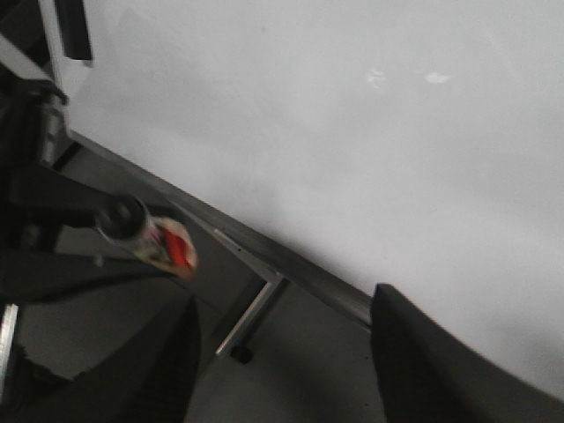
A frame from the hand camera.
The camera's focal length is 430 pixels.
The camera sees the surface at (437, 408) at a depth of 73 millimetres.
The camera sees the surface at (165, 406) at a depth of 85 millimetres.
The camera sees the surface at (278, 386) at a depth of 1279 millimetres.
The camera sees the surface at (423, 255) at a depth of 251 millimetres.
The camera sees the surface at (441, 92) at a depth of 218 millimetres.
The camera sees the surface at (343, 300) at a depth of 310 millimetres.
